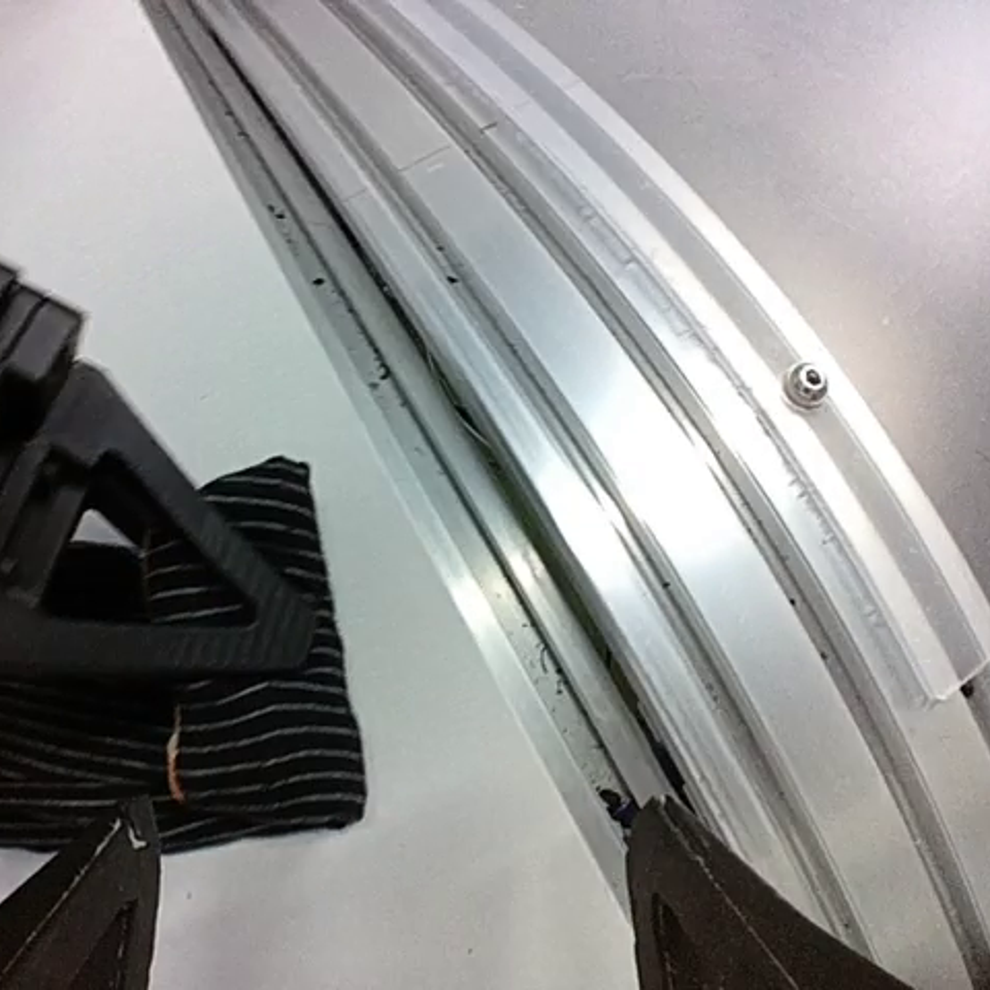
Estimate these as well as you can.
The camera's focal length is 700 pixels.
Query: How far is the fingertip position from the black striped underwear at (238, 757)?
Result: ~79mm.
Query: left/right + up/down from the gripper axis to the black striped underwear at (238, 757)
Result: 38mm left, then 42mm down.
